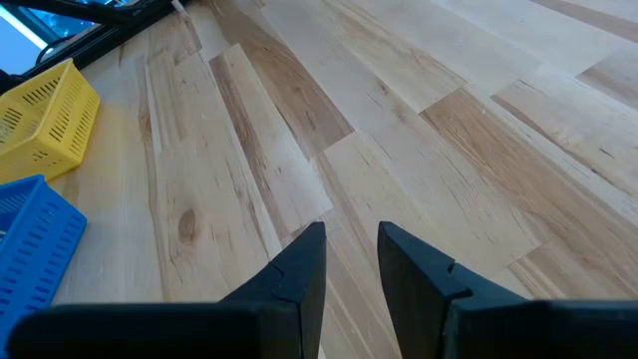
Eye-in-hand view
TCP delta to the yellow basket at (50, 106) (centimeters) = left: 31.1 / up: 0.8 / forward: 26.0
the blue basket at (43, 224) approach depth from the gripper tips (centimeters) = 13.8
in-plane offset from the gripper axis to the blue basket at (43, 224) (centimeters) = left: 24.2 / down: 7.2
